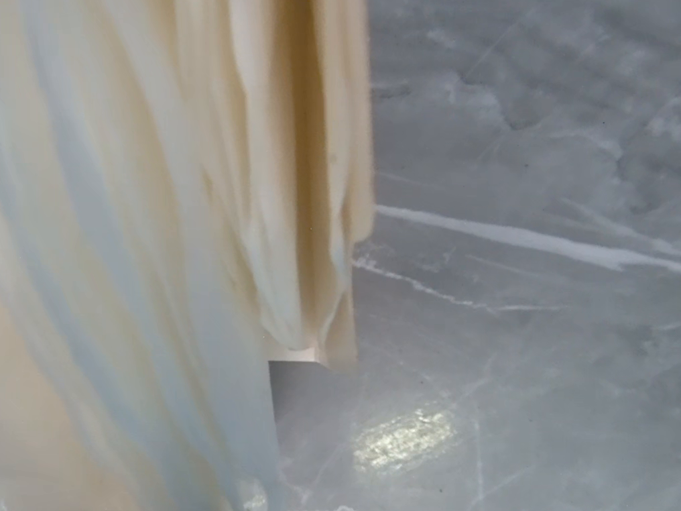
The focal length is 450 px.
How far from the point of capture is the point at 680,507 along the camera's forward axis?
0.161 m

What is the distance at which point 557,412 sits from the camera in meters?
0.156

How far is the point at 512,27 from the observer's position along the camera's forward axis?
158 mm

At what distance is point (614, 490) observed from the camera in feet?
0.518

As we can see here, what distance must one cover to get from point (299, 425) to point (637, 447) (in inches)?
3.90

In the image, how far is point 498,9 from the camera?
15.8 cm

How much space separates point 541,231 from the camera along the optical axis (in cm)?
15.7

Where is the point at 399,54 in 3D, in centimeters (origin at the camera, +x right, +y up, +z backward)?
(1.5, 5.7, -15.3)

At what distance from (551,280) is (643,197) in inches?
1.29

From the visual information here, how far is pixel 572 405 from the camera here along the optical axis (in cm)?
15.7

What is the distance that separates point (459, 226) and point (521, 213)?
18mm

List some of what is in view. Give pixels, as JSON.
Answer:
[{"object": "cream paper coffee filters", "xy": [5, 185]}]

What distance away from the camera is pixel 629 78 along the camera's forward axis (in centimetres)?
16.2

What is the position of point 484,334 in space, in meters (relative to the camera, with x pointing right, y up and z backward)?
(0.041, -0.023, -0.154)

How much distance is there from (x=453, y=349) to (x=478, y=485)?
40 mm
